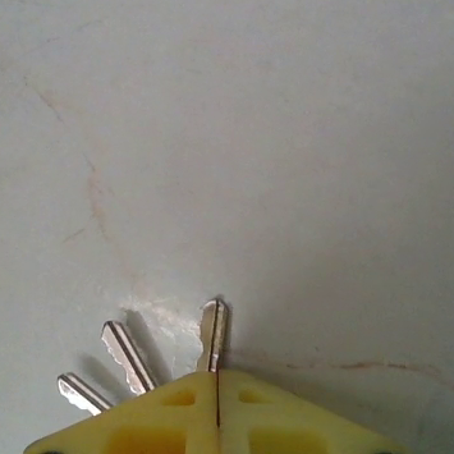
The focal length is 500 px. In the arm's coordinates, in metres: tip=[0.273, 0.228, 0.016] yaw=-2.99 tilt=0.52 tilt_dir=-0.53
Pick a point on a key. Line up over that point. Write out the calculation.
Key: at (214, 334)
Spot straight below the gripper: (223, 392)
Error right in the image ~ -0.002 m
Error up in the image ~ 0.012 m
Image right, in the arm's axes = (cos(yaw), sin(yaw)) = (cos(-2.99), sin(-2.99)) = (-0.989, -0.151)
Image up, in the arm's axes = (-sin(yaw), cos(yaw)) = (0.151, -0.989)
Move = error right * image right + error up * image up = -0.002 * (-0.989, -0.151) + 0.012 * (0.151, -0.989) = (0.004, -0.012) m
Target = tip + move = (0.273, 0.228) + (0.004, -0.012) = (0.277, 0.216) m
Length of the move = sqrt(0.004**2 + (-0.012)**2) = 0.013 m
Lined up before moving (within 0.02 m)? 0.013 < 0.02, so yes
